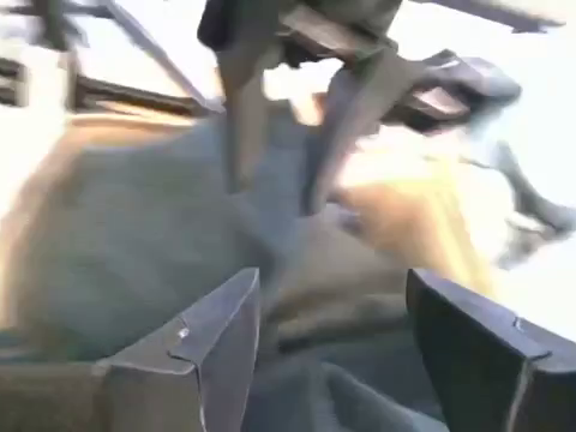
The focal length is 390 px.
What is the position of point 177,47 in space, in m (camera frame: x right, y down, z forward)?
(-0.119, -0.182, 0.423)

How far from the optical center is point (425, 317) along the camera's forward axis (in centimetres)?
9.2

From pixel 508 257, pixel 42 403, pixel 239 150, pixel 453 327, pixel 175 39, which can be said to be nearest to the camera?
pixel 42 403

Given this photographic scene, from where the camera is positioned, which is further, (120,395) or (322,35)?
(322,35)

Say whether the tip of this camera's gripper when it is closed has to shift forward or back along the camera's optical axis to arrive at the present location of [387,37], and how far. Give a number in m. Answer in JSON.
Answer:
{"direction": "forward", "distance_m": 0.038}

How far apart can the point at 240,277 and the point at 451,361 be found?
52mm

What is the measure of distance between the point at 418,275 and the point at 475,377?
0.102ft

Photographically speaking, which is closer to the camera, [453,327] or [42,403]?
[42,403]

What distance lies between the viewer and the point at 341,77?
0.15m

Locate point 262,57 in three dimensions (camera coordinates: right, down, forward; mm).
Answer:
(-8, -53, 131)

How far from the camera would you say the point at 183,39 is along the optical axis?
0.43 metres

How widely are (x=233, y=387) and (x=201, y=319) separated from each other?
0.02 metres

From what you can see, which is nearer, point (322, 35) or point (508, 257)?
point (322, 35)

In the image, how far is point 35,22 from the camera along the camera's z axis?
379 millimetres

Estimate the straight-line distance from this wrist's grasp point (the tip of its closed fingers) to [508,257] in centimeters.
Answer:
19.0

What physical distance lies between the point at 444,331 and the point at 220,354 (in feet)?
0.16

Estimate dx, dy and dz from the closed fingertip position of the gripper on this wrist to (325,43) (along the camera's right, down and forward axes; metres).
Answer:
(-0.001, -0.082, 0.034)

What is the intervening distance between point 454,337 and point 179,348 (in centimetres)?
5.4

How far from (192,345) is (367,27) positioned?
0.428ft

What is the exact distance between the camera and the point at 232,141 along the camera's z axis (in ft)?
0.44

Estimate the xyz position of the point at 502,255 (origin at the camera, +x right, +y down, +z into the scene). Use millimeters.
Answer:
(141, 26, 249)

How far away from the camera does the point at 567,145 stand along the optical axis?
1.016 ft

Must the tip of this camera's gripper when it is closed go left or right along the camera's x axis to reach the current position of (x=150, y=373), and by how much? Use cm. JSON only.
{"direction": "left", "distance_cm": 3.1}

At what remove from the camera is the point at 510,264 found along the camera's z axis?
245mm

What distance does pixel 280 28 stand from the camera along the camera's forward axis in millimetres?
134

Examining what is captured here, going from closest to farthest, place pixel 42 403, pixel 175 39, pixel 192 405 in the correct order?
pixel 42 403 < pixel 192 405 < pixel 175 39

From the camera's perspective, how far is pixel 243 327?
0.08m
